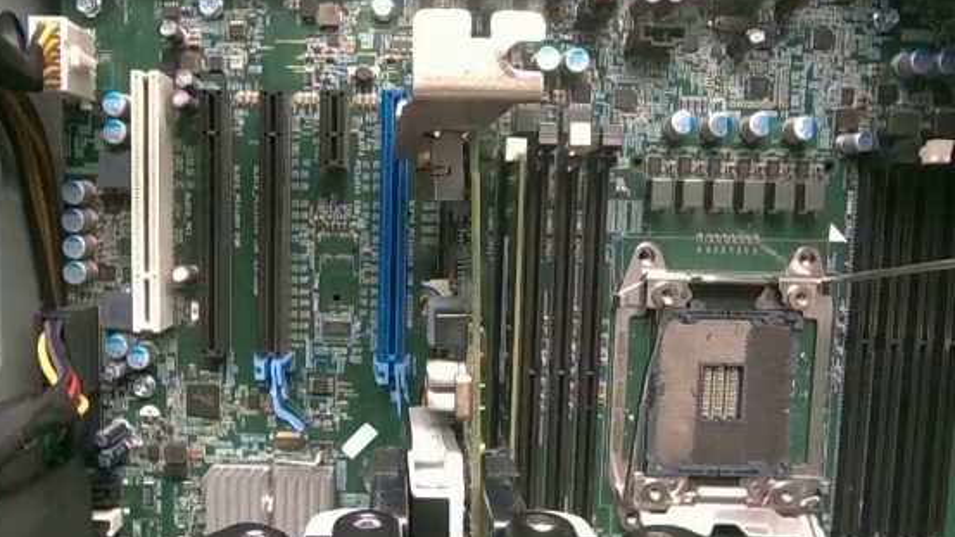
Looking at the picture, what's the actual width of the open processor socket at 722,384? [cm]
approximately 7.7 centimetres

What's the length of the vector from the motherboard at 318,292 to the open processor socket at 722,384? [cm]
approximately 14.5 centimetres

